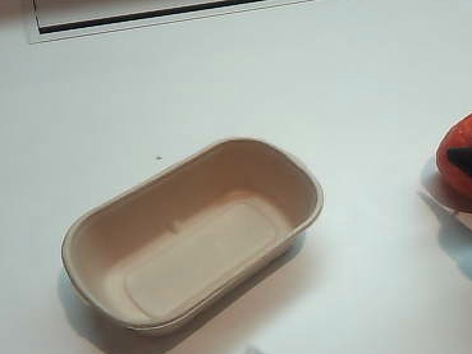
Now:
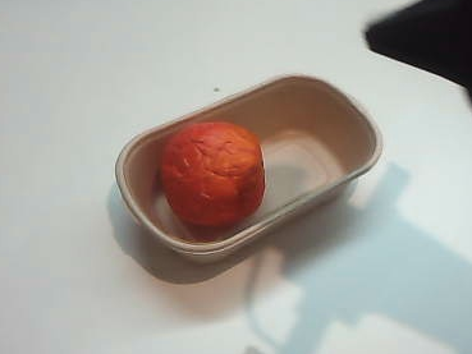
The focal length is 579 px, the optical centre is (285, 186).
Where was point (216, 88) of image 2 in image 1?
[158, 157]
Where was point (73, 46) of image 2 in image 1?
[12, 131]
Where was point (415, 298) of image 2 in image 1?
[373, 343]
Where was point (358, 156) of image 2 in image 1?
[303, 210]
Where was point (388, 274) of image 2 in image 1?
[345, 322]
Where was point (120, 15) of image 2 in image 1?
[58, 96]
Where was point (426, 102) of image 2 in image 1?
[364, 149]
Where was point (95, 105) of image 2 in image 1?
[38, 188]
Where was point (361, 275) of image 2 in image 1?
[319, 327]
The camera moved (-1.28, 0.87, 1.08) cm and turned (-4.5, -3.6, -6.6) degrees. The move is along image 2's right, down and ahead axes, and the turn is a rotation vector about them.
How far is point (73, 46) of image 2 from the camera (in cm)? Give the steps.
Same point in image 1: (12, 131)
Lens distortion: small
With the camera's turn undone = (12, 131) rotated by (4.5, 3.6, 6.6) degrees = (63, 58)
Disparity in y = 58 - 46 = 12 px
Pixels from centre = 58 - 186 = -128 px
Depth = (focal length * move down - pixels from centre * move ahead) / disparity = (579 * 0.87 - (-128) * 1.08) / 12 = (503.73 - (-138.24)) / 12 = 641.97 / 12 = 53.5 cm
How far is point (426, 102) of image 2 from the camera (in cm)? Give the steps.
Same point in image 1: (364, 149)
Lens distortion: small
With the camera's turn undone = (364, 149) rotated by (4.5, 3.6, 6.6) degrees = (409, 114)
Disparity in x = 409 - 426 = -17 px
Pixels from centre = 409 - 285 = 124 px
Depth = (focal length * move right - pixels from centre * move ahead) / disparity = (579 * (-1.28) - 124 * 1.08) / (-17) = (-741.12 - 133.92) / (-17) = -875.04 / (-17) = 51.5 cm
